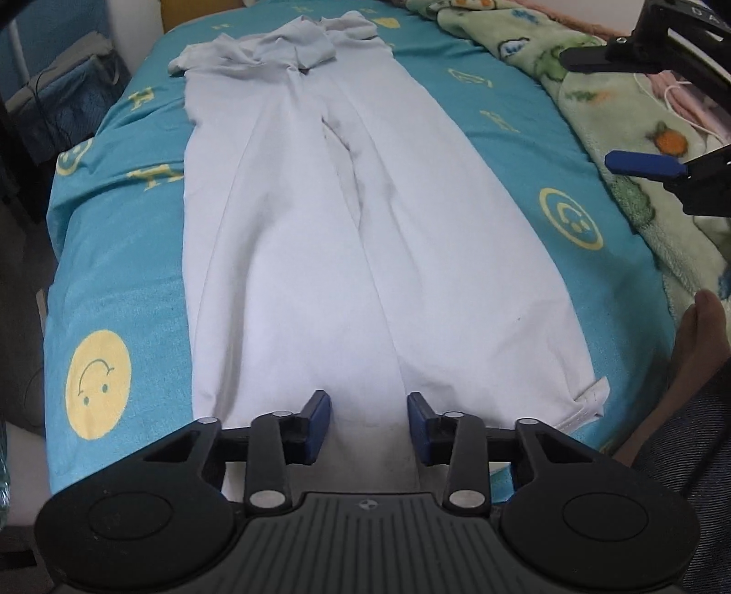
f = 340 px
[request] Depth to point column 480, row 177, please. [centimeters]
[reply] 25.0 cm
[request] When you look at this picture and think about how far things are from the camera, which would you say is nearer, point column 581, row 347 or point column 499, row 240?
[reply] Point column 581, row 347
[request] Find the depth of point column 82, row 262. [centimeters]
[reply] 20.7 cm
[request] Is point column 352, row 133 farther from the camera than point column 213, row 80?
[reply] No
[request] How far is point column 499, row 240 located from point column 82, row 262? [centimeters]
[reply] 33.0 cm
